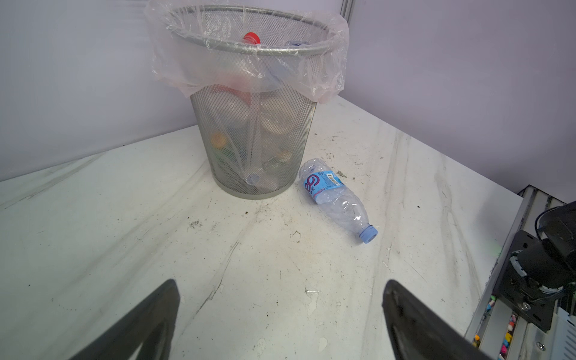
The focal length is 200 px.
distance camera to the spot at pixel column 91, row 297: 29cm
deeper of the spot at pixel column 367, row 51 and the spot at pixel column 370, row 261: The spot at pixel column 367, row 51
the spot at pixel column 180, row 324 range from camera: 28cm
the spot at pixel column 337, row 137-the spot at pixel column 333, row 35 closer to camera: The spot at pixel column 333, row 35
